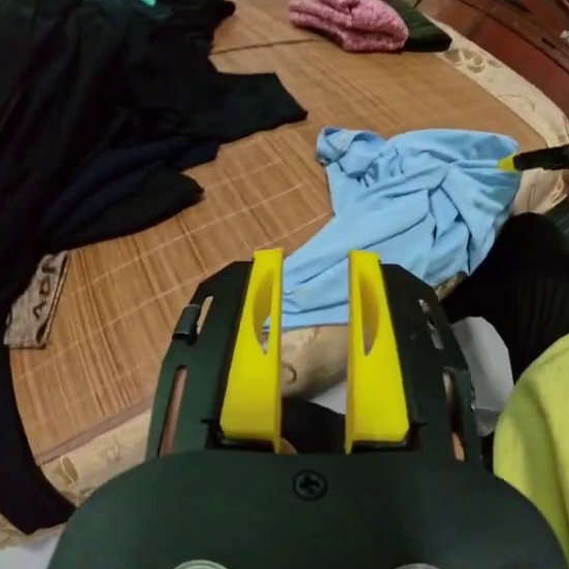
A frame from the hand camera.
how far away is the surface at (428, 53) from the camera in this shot 30.9 inches.
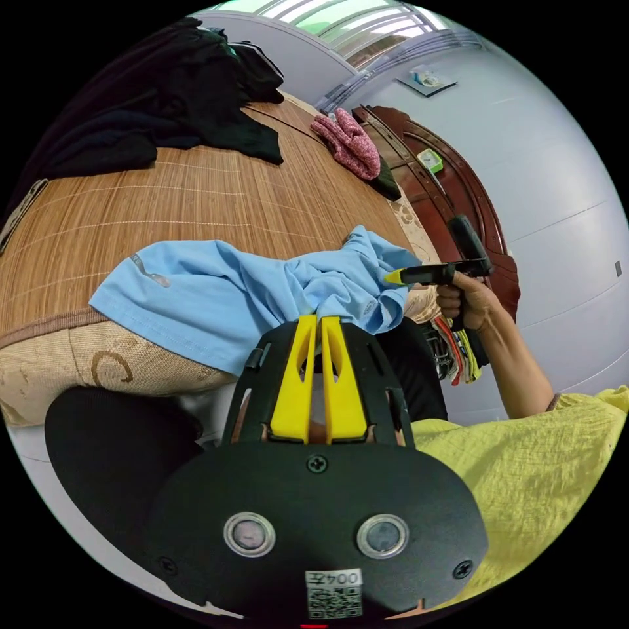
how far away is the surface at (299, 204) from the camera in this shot 12.8 inches.
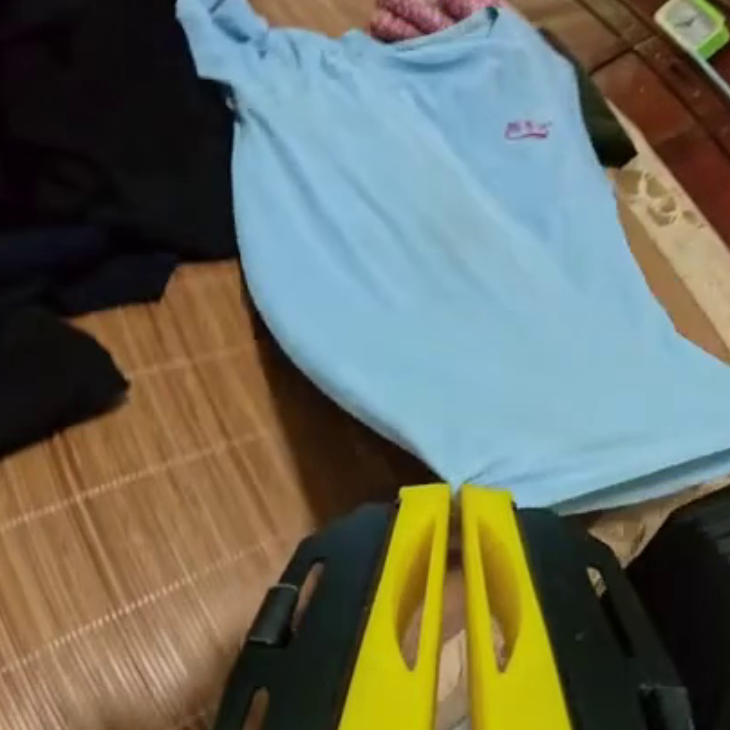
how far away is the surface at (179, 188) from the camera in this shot 15.1 inches.
